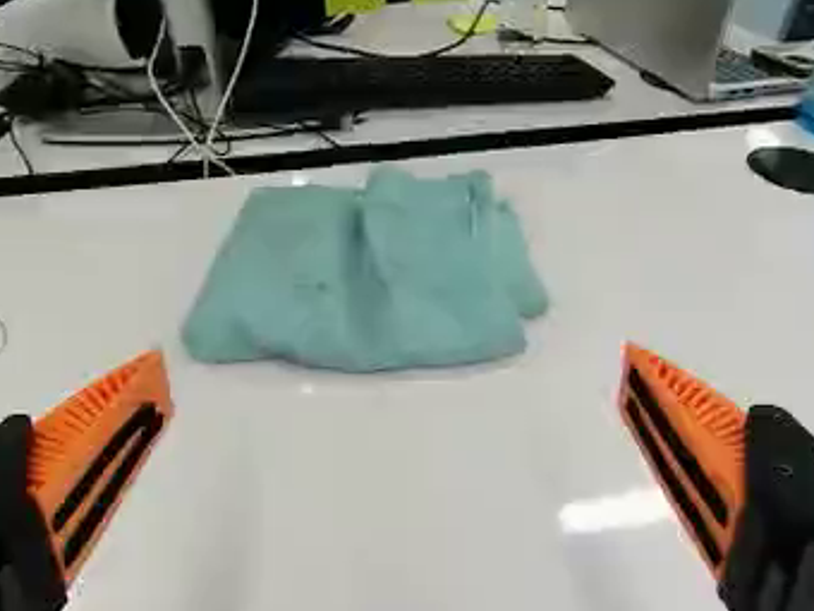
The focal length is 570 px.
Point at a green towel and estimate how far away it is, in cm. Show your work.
Pixel: (396, 274)
Opposite edges: (211, 269), (532, 269)
Size in pixels = 532 - 211 = 321 px
Physical size ≈ 23.4 cm
Distance = focal length * physical size / size in pixels = 570 * 23.4 / 321 = 41.6 cm
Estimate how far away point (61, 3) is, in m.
0.650
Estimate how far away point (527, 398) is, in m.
0.339
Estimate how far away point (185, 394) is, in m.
0.341
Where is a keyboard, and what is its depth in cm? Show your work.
Pixel: (293, 85)
Opposite edges: (237, 88), (611, 82)
Size in pixels = sqrt((611 - 237)^2 + (88 - 82)^2) = 374 px
Physical size ≈ 42.3 cm
Distance = focal length * physical size / size in pixels = 570 * 42.3 / 374 = 64.5 cm
